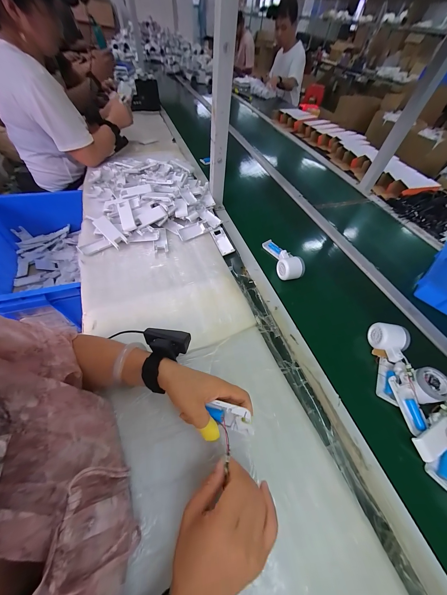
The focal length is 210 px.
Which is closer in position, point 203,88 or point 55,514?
point 55,514

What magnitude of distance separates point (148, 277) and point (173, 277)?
0.063 m

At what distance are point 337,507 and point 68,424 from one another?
14.69 inches

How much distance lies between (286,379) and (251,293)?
217 mm

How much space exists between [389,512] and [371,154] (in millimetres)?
1524

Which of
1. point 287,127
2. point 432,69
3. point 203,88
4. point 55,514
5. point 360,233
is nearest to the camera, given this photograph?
point 55,514

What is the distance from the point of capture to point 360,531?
0.286m

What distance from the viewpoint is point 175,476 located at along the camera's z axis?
1.034ft

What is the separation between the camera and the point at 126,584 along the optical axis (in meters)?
0.249

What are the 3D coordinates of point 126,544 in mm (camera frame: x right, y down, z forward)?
(-109, 279, 238)

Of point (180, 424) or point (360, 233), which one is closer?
point (180, 424)

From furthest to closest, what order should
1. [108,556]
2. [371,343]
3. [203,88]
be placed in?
[203,88] > [371,343] > [108,556]

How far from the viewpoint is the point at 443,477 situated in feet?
1.112

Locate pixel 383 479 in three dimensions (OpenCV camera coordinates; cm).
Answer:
(25.4, 29.0, 33.5)

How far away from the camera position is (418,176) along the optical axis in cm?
94.8

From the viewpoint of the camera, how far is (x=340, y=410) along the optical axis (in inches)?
15.31

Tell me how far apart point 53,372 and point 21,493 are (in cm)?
10.8

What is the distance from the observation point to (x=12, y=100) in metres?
0.685

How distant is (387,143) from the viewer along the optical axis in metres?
0.810

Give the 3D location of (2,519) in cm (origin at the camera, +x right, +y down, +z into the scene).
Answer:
(-16.0, 16.1, 15.3)

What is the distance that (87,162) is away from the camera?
84.5cm

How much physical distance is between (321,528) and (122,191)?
892 mm

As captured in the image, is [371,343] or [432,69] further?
[432,69]
